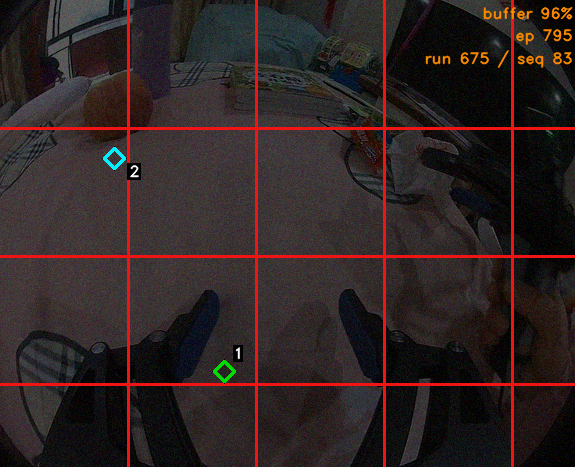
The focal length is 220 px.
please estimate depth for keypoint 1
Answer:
Roughly 9.4 cm
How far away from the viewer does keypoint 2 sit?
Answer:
Roughly 16.8 cm
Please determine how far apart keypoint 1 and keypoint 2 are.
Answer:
Roughly 21.2 cm
